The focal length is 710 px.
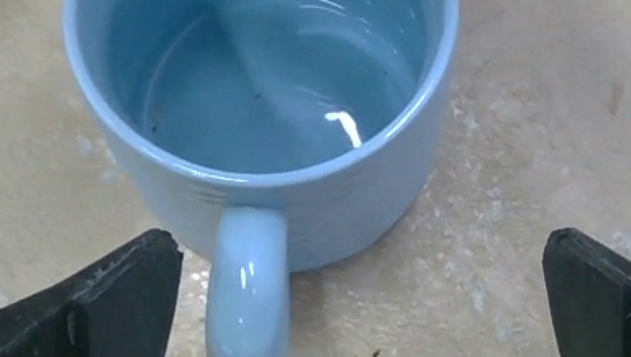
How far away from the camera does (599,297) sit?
0.114 meters

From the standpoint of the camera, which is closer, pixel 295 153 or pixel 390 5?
pixel 390 5

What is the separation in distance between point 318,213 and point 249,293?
0.089ft

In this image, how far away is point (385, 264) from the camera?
0.232m

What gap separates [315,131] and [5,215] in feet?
0.341

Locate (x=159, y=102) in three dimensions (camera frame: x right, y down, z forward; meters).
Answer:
(-0.050, -0.025, 0.234)

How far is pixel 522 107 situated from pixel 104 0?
14.3 cm

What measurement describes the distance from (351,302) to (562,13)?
13.1 cm

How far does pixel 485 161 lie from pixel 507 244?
30mm

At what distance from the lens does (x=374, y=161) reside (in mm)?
158

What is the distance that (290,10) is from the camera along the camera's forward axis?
23.4cm

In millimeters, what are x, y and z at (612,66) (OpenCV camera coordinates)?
(108, -41, 250)

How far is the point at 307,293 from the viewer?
0.230 m

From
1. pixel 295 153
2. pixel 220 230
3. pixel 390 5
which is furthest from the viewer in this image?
pixel 295 153

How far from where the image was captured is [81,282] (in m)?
0.113

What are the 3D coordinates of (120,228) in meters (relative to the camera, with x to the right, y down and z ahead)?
(-0.063, 0.016, 0.236)

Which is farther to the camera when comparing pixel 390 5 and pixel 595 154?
pixel 595 154

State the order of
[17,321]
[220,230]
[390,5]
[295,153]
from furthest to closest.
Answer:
[295,153]
[390,5]
[220,230]
[17,321]

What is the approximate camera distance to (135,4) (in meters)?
0.199

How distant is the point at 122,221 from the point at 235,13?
0.252ft

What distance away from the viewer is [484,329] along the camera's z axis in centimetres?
22.5

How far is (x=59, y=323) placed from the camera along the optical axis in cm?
9.8

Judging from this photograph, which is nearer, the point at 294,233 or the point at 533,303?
the point at 294,233
